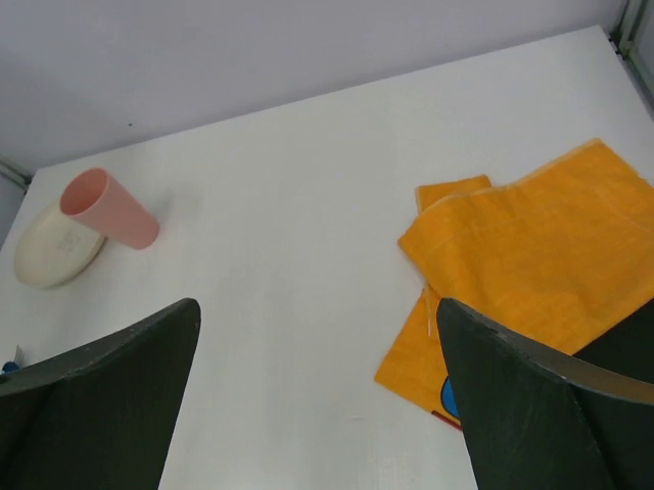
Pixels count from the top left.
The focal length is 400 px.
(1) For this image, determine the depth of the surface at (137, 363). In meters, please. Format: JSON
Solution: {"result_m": 0.099}
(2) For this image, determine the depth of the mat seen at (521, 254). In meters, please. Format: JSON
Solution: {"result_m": 0.437}
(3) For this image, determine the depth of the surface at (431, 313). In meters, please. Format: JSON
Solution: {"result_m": 0.454}
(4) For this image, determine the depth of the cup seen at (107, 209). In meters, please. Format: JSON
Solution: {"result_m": 0.568}
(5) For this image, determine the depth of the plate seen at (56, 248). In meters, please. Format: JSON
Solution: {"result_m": 0.727}
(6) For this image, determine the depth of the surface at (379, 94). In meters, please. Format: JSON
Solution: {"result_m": 0.661}
